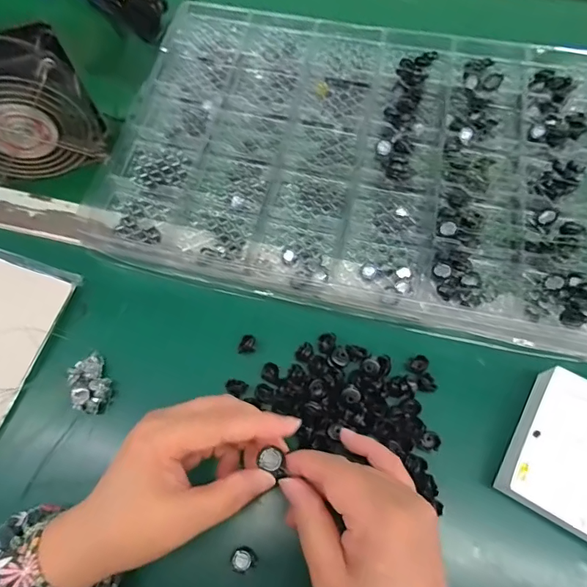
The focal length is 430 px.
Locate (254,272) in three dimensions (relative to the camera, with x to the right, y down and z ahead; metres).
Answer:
(-0.033, -0.017, 0.369)

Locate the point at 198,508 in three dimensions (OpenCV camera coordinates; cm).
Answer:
(-4.9, 11.1, 21.4)

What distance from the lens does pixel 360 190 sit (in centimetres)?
39.8

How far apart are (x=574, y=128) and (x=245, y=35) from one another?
339 mm

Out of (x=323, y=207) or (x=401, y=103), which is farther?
(x=401, y=103)

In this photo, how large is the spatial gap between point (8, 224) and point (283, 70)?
1.022 ft

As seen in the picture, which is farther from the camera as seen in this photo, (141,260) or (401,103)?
(401,103)

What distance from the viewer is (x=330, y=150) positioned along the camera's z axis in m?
0.425

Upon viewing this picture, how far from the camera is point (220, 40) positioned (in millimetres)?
480

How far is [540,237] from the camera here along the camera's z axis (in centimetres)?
36.6

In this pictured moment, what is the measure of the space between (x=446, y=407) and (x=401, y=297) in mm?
94

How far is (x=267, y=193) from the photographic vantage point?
1.301ft

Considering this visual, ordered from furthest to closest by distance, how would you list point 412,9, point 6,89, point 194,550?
point 412,9, point 6,89, point 194,550

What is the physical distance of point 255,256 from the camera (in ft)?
1.213

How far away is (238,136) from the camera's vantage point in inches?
16.82

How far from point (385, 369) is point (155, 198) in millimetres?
248

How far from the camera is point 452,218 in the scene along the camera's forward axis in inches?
14.93

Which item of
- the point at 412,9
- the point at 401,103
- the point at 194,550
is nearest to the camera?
the point at 194,550

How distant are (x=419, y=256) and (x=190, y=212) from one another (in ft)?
0.658

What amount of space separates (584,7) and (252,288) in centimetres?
54.1

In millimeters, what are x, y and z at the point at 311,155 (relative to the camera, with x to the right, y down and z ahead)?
(16, -129, 421)

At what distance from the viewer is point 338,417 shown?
324mm

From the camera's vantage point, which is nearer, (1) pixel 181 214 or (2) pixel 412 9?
(1) pixel 181 214
